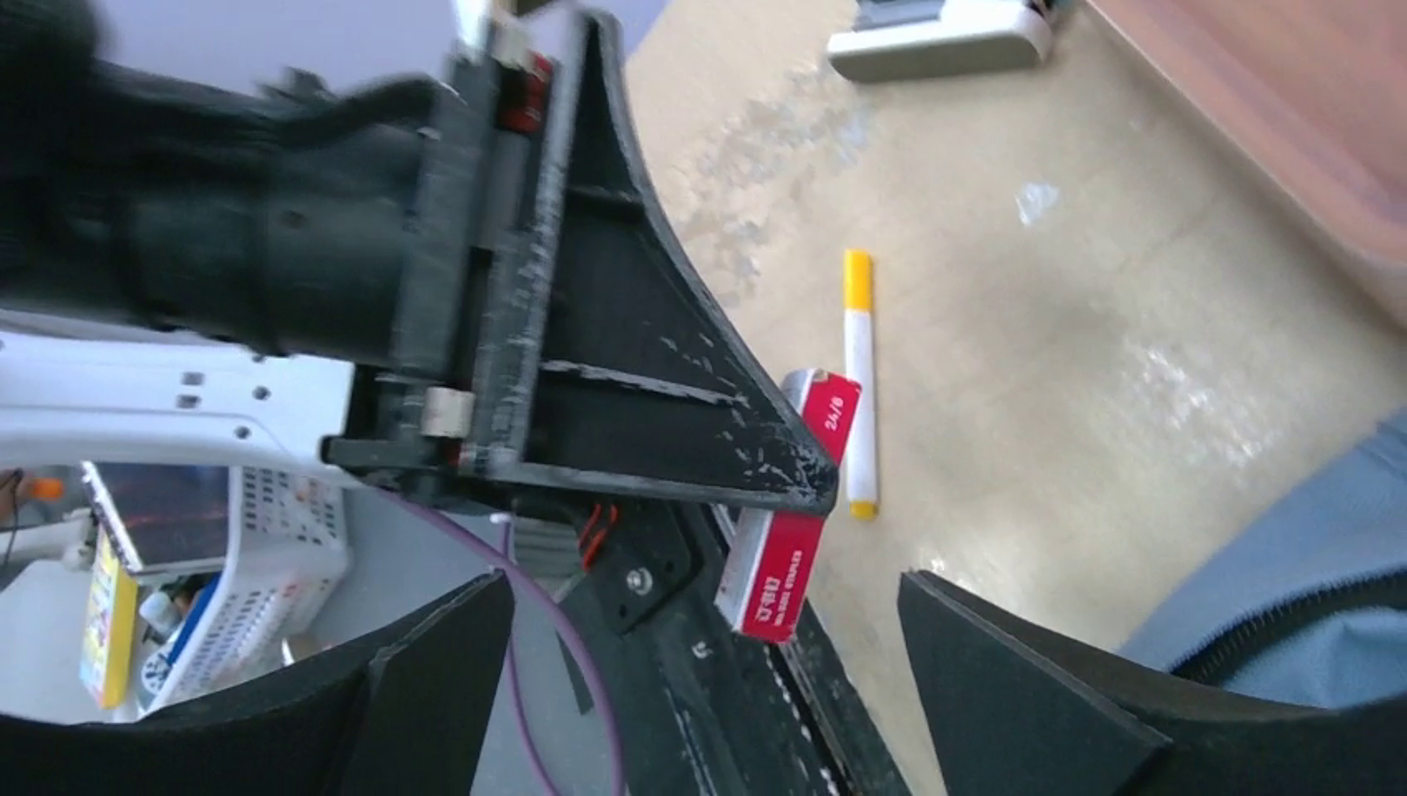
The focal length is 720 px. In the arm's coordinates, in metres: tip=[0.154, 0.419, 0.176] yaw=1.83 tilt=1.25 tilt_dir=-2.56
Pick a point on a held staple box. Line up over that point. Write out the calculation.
Held staple box: at (793, 531)
Going straight down, the gripper lands at: (1014, 629)
Offset right in the picture: about -0.003 m
Offset up in the picture: about 0.016 m
Picture right, in the arm's axes = (cos(yaw), sin(yaw)) = (cos(1.83), sin(1.83)) = (-0.256, 0.967)
Picture up, in the arm's axes = (-sin(yaw), cos(yaw)) = (-0.967, -0.256)
Move = offset right * picture right + offset up * picture up = -0.003 * (-0.256, 0.967) + 0.016 * (-0.967, -0.256) = (-0.015, -0.007) m
Goal = tip + move = (0.154, 0.419) + (-0.015, -0.007) = (0.139, 0.412) m
Length of the move = sqrt((-0.015)^2 + (-0.007)^2) = 0.017 m
Lined up already (within 0.02 m)? 0.017 < 0.02, so yes
